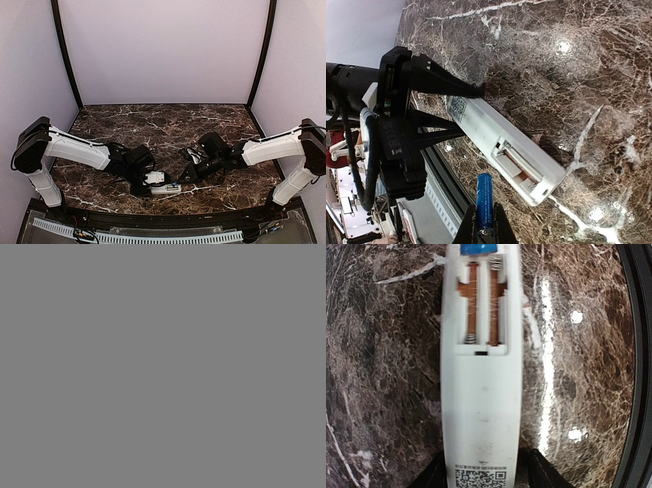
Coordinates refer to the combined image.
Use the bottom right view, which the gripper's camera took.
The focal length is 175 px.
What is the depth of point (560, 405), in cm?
9.3
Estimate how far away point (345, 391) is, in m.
0.10
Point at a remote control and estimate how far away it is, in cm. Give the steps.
Position in the image: (481, 396)
Endpoints: (440, 365), (522, 366)
Size in the image = √((522 - 440)² + (366 - 365)²) = 82 px
True size ≈ 3.6 cm
Depth = focal length × true size / size in the image = 175 × 3.6 / 82 = 7.7 cm
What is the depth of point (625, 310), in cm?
9.0
